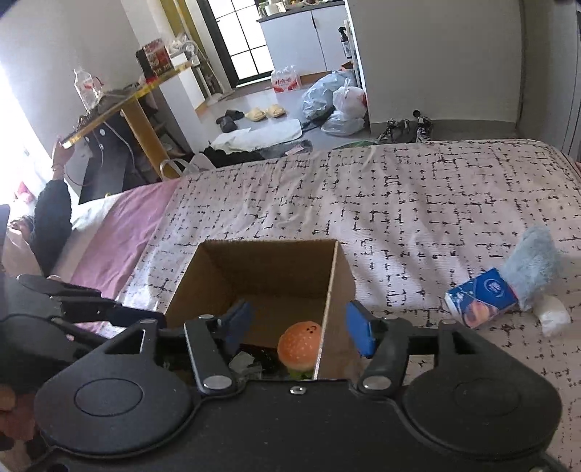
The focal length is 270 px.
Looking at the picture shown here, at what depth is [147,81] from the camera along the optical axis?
0.668 meters

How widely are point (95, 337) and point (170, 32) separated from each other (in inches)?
133.66

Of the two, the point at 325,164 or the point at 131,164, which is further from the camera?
the point at 131,164

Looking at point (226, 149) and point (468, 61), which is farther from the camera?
point (226, 149)

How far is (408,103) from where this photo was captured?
123.6cm

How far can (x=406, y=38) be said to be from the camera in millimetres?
964

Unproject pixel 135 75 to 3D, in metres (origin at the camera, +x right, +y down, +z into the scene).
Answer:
(-0.975, -0.993, 1.182)

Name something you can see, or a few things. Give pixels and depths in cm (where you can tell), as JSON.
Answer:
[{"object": "blue tissue pack", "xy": [480, 301], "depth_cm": 23.8}, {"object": "blue fluffy toy", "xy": [533, 261]}, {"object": "plush burger", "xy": [299, 347], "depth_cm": 23.4}, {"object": "person", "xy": [43, 225]}, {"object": "open cardboard box", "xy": [268, 251], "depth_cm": 27.2}]

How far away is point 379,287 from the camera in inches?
12.40

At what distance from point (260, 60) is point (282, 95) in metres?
0.891

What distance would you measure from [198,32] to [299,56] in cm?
136.6

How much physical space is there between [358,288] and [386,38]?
1285 mm

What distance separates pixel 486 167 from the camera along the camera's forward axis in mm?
374

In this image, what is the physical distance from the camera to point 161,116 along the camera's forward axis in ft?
4.513

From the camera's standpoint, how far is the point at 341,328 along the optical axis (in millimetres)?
225

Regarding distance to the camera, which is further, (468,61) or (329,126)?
(329,126)

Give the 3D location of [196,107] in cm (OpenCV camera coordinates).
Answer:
(-107.4, -142.2, 249.6)

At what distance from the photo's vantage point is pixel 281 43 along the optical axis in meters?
2.024
